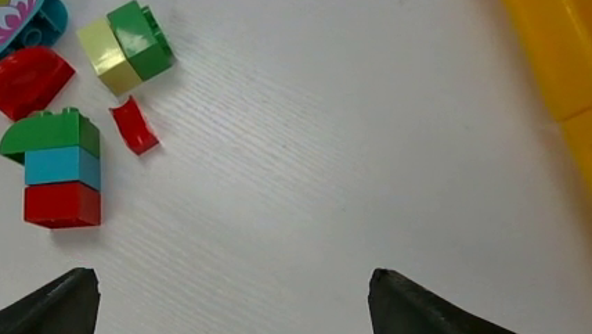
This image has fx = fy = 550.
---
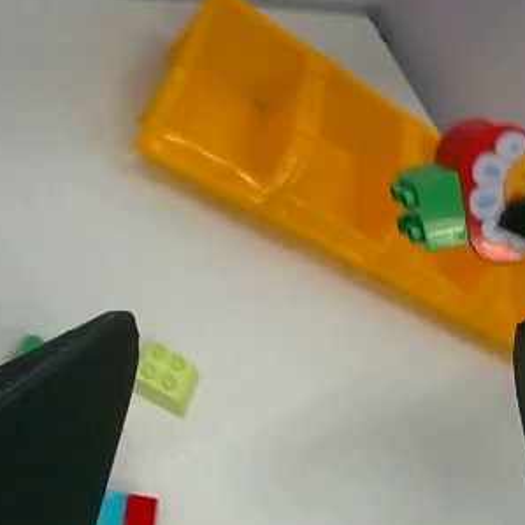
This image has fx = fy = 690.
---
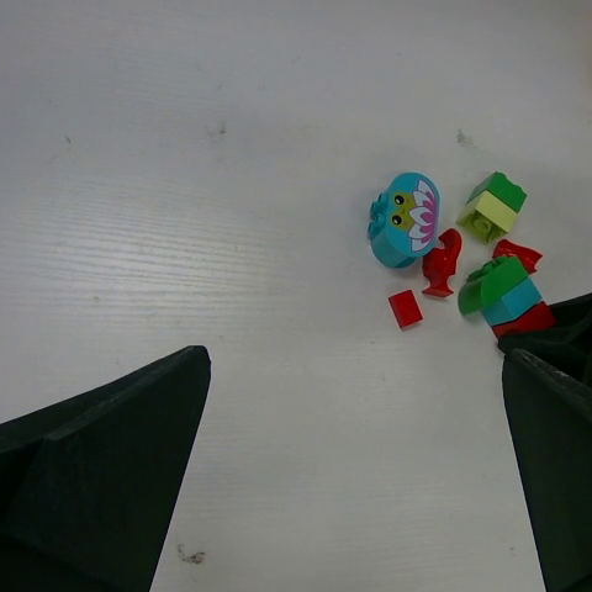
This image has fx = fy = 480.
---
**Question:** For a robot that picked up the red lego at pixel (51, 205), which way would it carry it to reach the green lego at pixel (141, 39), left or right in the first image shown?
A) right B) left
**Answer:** A

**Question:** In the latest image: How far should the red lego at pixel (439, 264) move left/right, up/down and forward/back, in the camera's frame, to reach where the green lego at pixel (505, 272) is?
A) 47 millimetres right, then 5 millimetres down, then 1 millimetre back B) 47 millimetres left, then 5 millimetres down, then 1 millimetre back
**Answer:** A

